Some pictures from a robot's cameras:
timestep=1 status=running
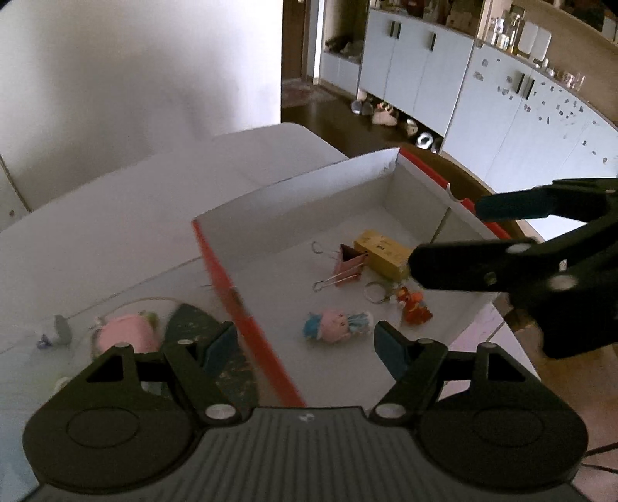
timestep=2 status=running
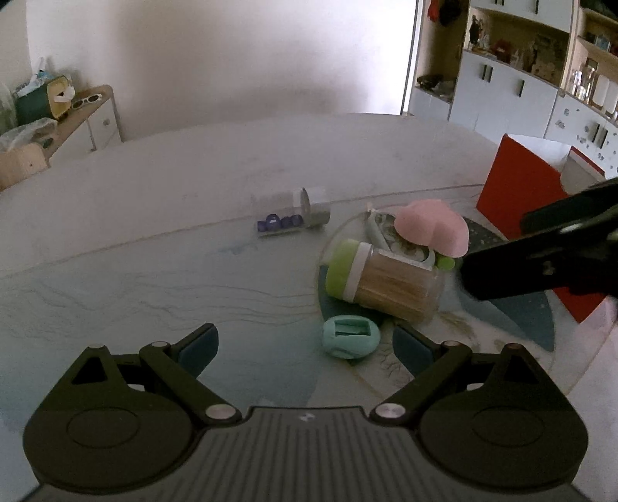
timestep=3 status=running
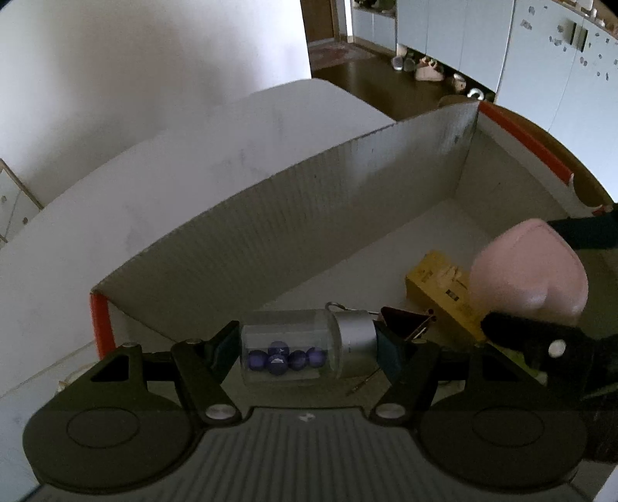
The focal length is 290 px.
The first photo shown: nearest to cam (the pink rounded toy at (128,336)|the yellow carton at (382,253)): the pink rounded toy
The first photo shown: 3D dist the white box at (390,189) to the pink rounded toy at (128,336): 38 cm
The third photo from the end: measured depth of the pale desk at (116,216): 39 cm
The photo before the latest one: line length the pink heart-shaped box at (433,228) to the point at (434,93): 283 cm
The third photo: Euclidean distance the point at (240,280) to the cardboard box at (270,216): 5 cm
